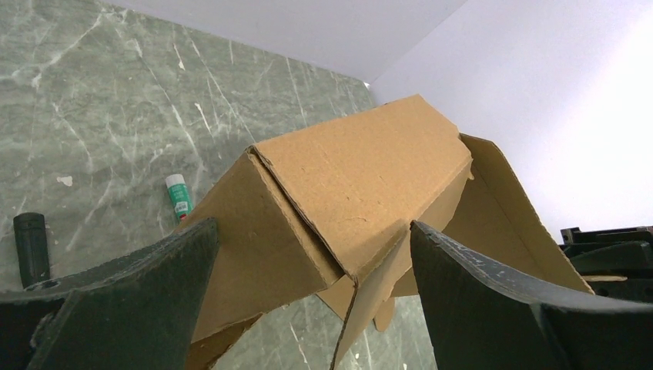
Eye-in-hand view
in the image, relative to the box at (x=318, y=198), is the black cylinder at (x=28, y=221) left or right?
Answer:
left
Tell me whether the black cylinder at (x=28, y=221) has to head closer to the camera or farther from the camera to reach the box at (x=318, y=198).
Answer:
closer
